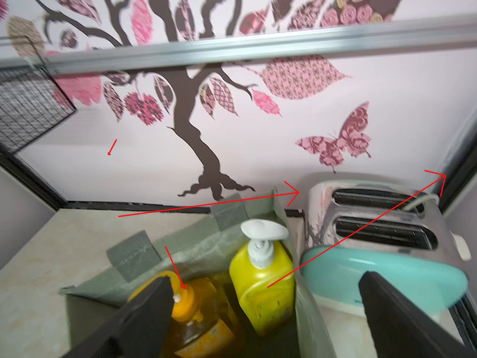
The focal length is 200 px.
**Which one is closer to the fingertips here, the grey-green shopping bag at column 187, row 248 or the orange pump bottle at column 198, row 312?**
The grey-green shopping bag

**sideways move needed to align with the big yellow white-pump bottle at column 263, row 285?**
0.3 inches left

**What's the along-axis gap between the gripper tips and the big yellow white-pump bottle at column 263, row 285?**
4.6 inches

